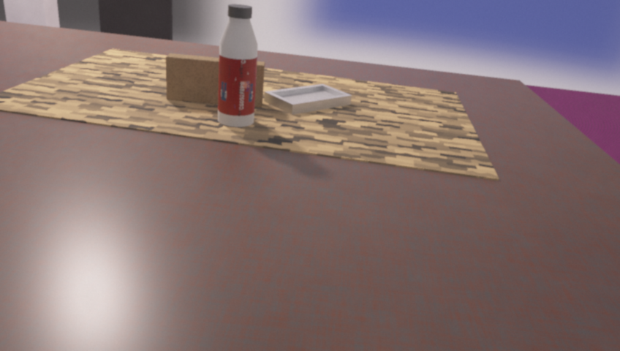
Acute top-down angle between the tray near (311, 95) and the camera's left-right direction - 41°
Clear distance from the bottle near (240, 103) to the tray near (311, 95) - 6.4 centimetres
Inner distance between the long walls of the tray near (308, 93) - 5.4 centimetres
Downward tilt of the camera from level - 25°
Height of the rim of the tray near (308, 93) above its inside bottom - 0.8 centimetres
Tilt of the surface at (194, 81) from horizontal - 90°
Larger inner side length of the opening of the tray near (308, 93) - 10.6 centimetres
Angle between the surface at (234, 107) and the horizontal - 90°
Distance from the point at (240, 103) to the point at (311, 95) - 18.4 centimetres
